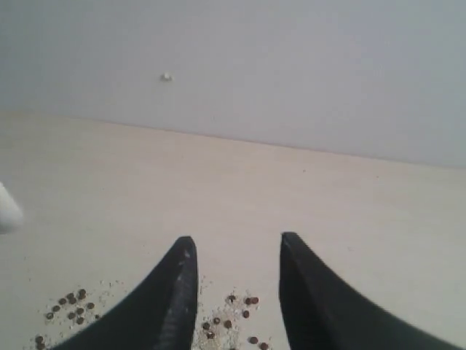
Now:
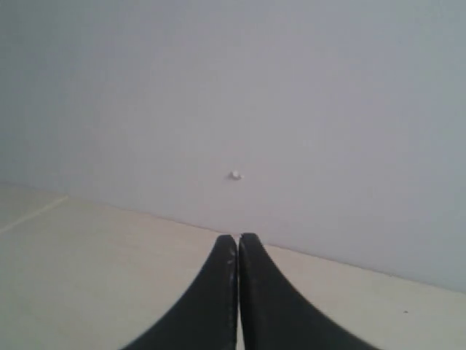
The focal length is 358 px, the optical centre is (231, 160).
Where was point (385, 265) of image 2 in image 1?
[288, 142]
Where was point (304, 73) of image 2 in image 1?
out of view
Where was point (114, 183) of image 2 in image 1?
[45, 87]
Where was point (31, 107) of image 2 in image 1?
out of view
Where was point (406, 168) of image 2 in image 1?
[303, 63]
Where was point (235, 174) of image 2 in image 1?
[166, 76]
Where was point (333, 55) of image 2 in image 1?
out of view
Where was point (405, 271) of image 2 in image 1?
[302, 145]
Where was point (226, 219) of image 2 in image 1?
[160, 115]
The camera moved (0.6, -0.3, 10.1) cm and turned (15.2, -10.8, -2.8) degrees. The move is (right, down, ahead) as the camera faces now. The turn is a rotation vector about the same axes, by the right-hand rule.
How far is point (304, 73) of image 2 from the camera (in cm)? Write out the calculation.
Same point in image 1: out of view, so can't triangulate
Depth by eye ≈ 47.0 cm
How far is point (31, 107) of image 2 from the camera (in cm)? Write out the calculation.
Same point in image 1: out of view, so can't triangulate
Depth by eye ≈ 85.8 cm
